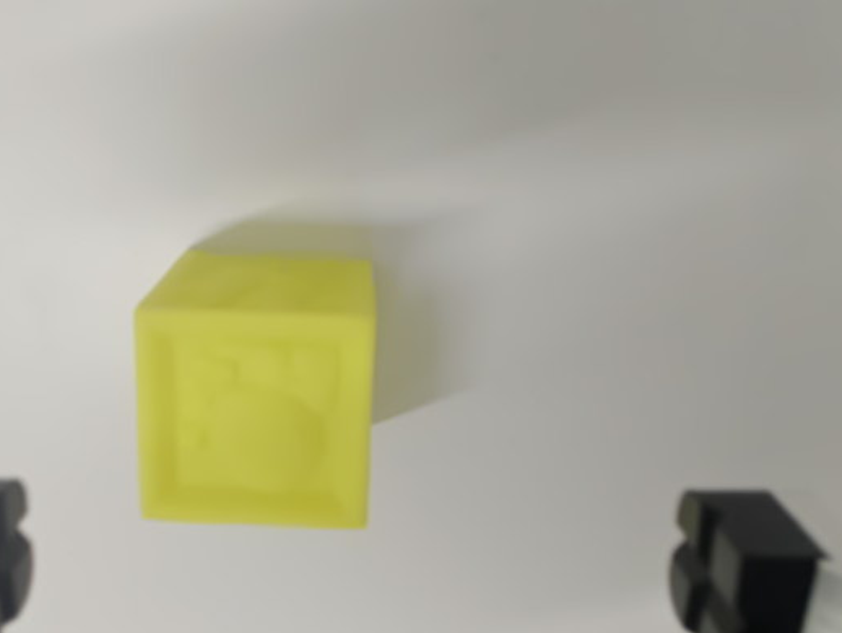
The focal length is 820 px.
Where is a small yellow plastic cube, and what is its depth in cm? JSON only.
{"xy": [254, 344], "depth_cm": 18.8}
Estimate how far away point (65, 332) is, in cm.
24.1
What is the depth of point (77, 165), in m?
0.227
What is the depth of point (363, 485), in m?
0.196
